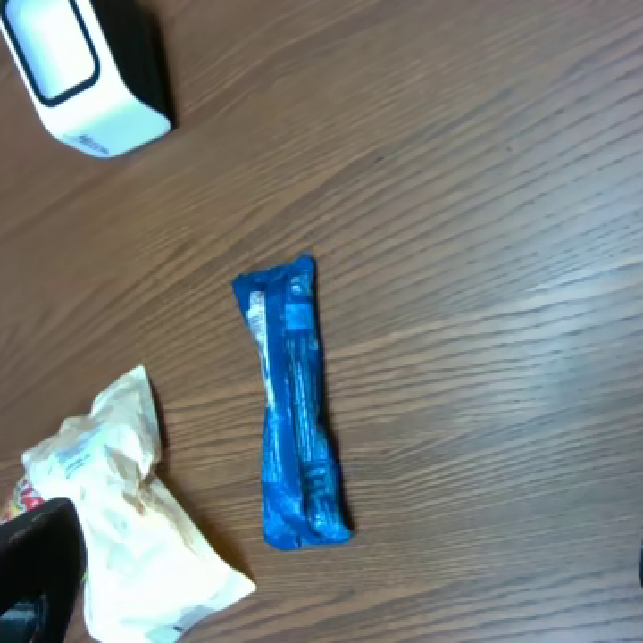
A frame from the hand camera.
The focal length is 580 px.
With y measured upward from the image's bottom edge, is the y of the scanner at (81, 74) greater than the y of the blue packet at (295, 402)?

yes

Along the camera's left-right direction, which way would the blue packet at (295, 402) have to move to get closer to the scanner at (81, 74): right or left?

left

If you kept only the pixel columns with index above width / 2, would the part of the cream bag at (134, 509) still be visible?

no

Suppose a detector swapped the horizontal pixel positions of the blue packet at (295, 402) and the scanner at (81, 74), with x growing rightward. Would the x-value it gives the scanner at (81, 74) be too small or too large?

too large

Which side of the frame, left or right, holds the cream bag at (134, 509)?

left

